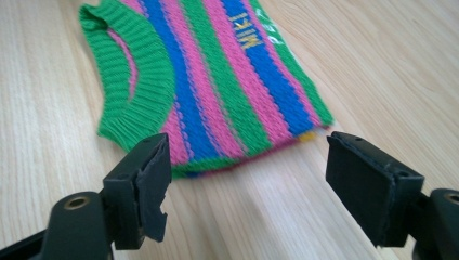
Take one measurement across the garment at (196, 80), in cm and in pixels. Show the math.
Real span ≈ 12.6 cm
Edges: (104, 95), (297, 64)
Span in the image = sqrt((297 - 104)^2 + (95 - 64)^2) = 195 px
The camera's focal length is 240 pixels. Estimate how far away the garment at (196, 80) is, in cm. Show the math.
Depth = focal length * real span / span in the image = 240 * 12.6 / 195 = 15.5 cm
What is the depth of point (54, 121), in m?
0.138
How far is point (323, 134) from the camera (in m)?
0.169
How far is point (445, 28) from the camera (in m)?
0.267
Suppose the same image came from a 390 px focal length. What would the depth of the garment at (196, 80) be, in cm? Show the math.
Depth = focal length * real span / span in the image = 390 * 12.6 / 195 = 25.2 cm
